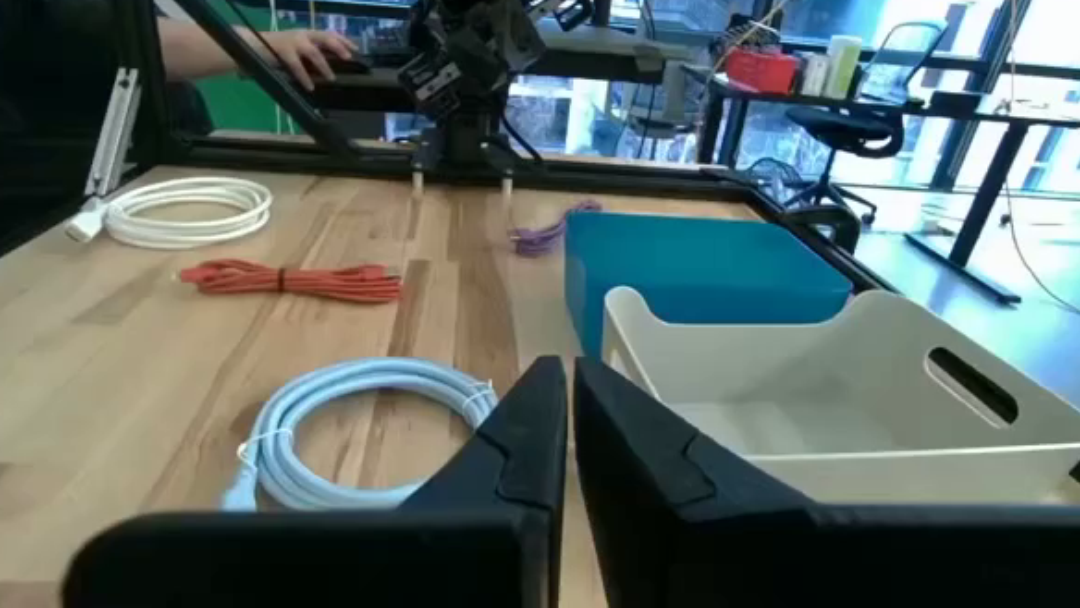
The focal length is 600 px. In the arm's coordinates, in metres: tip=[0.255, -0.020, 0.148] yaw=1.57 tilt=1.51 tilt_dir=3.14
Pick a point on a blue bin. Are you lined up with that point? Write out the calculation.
Blue bin: pixel (722, 272)
Going straight down, the gripper lands: below the image
Offset right in the image ~ 0.134 m
Offset up in the image ~ 0.283 m
Image right, in the arm's axes = (cos(yaw), sin(yaw)) = (cos(1.57), sin(1.57)) = (0.001, 1.000)
Image up, in the arm's axes = (-sin(yaw), cos(yaw)) = (-1.000, 0.001)
Move = offset right * image right + offset up * image up = 0.134 * (0.001, 1.000) + 0.283 * (-1.000, 0.001) = (-0.283, 0.134) m
Goal = tip + move = (0.255, -0.020) + (-0.283, 0.134) = (-0.028, 0.114) m
Length of the move = sqrt((-0.283)**2 + 0.134**2) = 0.313 m
Lined up (within 0.02 m)? 0.313 >= 0.02, so no
